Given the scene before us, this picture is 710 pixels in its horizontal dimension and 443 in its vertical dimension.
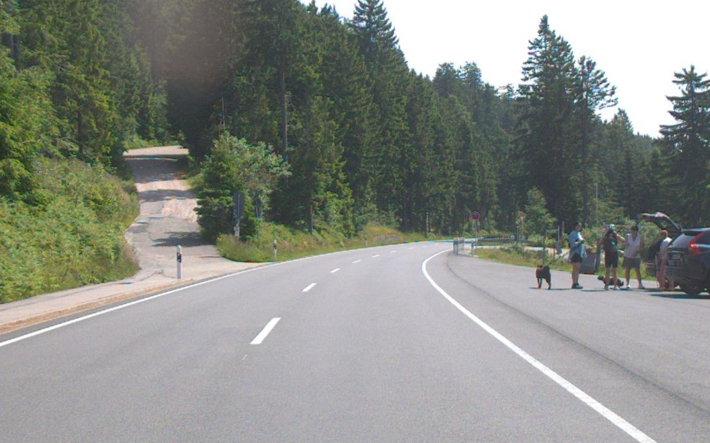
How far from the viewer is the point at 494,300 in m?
22.2

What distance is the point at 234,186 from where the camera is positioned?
59065 mm

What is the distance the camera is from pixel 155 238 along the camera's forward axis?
59298 millimetres

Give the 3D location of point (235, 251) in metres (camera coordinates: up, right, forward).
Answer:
(-1.45, -6.13, 52.99)

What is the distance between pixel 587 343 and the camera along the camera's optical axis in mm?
13809

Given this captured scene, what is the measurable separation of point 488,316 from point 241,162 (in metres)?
43.4

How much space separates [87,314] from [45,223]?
12.1 m

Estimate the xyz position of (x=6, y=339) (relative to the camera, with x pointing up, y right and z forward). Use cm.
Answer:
(-158, -489, 1449)

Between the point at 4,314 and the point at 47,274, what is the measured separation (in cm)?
887

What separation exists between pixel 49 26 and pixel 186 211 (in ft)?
48.7

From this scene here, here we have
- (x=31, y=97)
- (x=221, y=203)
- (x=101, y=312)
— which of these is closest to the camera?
(x=101, y=312)

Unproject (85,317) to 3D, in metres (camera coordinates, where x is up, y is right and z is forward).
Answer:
(-1.61, -4.73, 18.21)

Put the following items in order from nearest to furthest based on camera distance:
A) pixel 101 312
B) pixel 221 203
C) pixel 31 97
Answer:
1. pixel 101 312
2. pixel 31 97
3. pixel 221 203

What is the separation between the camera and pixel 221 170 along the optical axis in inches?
2314

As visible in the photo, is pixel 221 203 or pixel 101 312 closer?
pixel 101 312

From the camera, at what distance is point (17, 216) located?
30338mm

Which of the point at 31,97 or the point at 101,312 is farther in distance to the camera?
the point at 31,97

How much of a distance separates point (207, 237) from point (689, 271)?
3742 centimetres

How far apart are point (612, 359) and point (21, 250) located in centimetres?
1749

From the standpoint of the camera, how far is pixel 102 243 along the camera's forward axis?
3446 centimetres

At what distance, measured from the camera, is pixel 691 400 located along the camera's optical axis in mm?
9264

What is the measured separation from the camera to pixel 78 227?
3401cm
